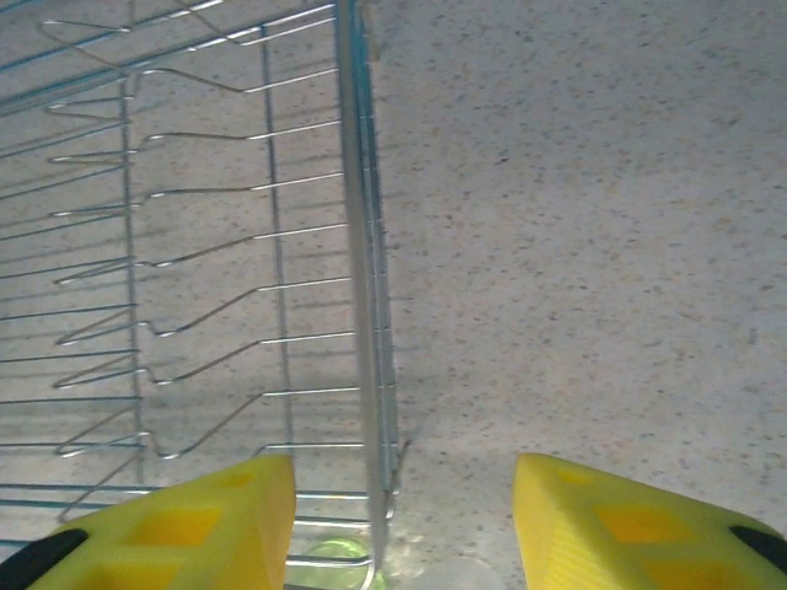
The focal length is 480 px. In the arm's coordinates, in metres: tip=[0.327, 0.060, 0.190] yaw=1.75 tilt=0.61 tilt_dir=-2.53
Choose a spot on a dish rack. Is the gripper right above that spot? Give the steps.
Dish rack: at (194, 316)
Going straight down, the gripper lands at: (493, 389)
Offset right in the picture ≈ -0.199 m
Offset up in the picture ≈ 0.045 m
Picture right, in the arm's axes = (cos(yaw), sin(yaw)) = (cos(1.75), sin(1.75)) = (-0.178, 0.984)
Picture up, in the arm's axes = (-sin(yaw), cos(yaw)) = (-0.984, -0.178)
Move = offset right * picture right + offset up * picture up = -0.199 * (-0.178, 0.984) + 0.045 * (-0.984, -0.178) = (-0.009, -0.204) m
New position = tip + move = (0.327, 0.060) + (-0.009, -0.204) = (0.318, -0.144) m
Distance to move = sqrt((-0.009)^2 + (-0.204)^2) = 0.204 m
Lined up (within 0.02 m)? 0.204 >= 0.02, so no
